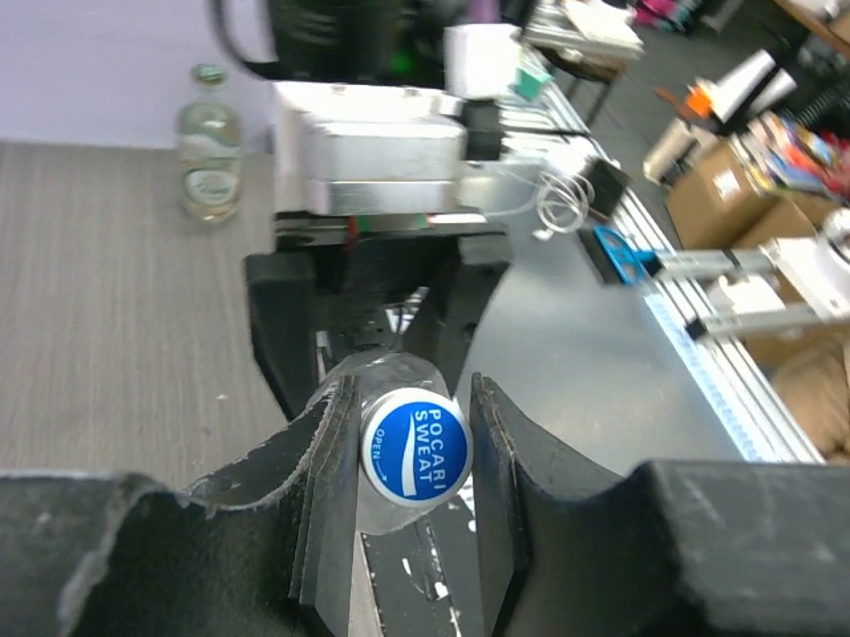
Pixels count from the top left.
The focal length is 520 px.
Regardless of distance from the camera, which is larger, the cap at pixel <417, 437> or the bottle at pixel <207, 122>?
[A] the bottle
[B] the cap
[A]
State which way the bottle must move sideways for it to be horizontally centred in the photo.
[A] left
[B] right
[B]
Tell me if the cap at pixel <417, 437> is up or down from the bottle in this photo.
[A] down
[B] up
[A]
